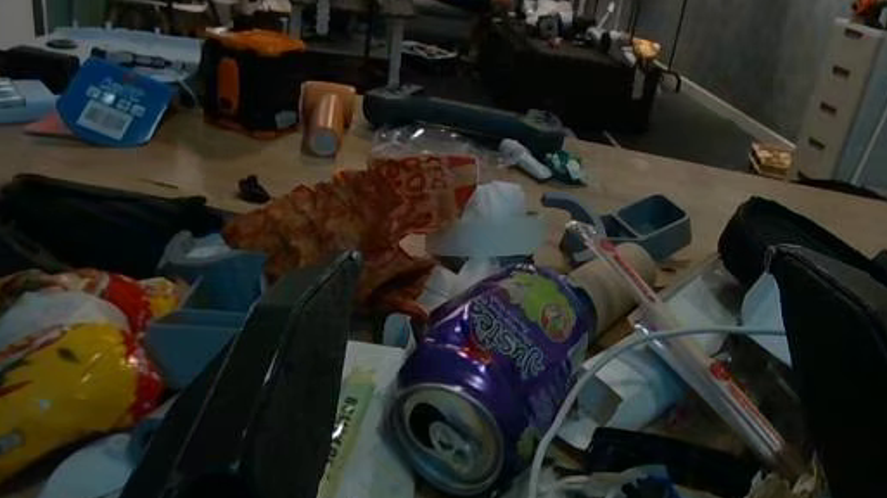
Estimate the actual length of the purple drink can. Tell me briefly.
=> End to end, the purple drink can spans about 10.9 cm.
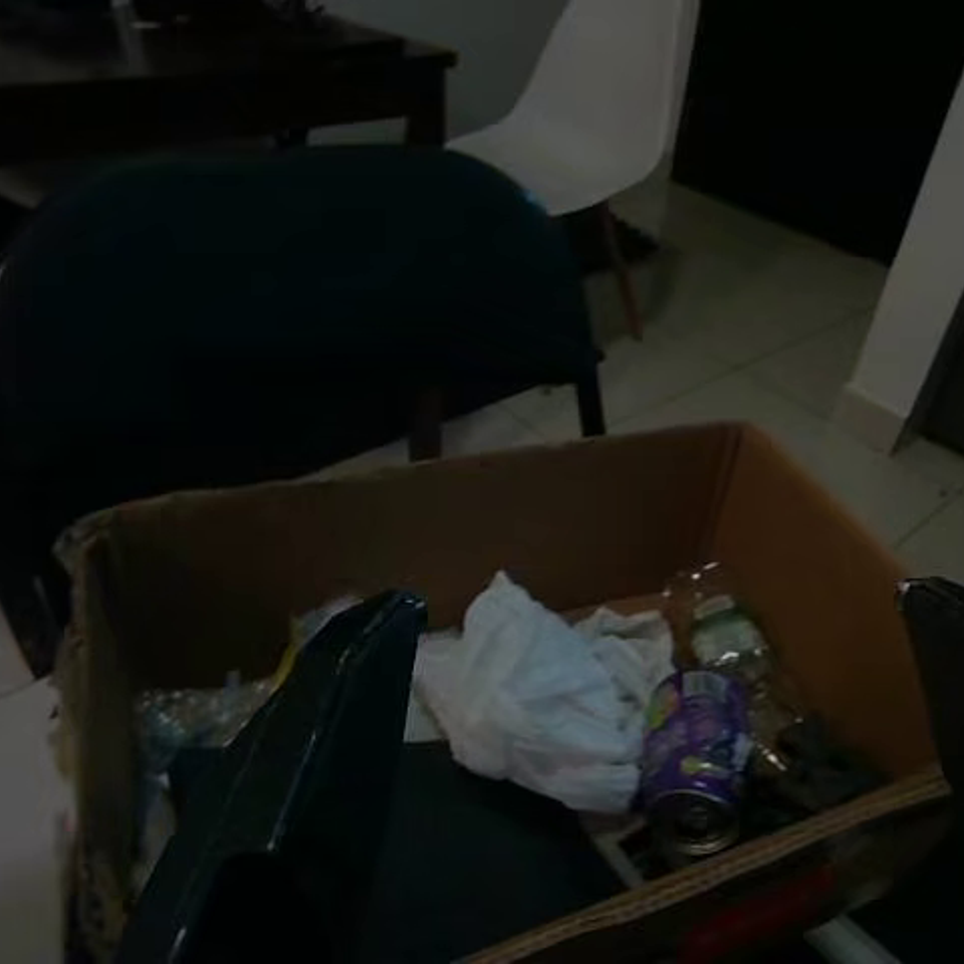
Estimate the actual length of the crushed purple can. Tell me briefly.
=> End to end, the crushed purple can spans about 11.3 cm.
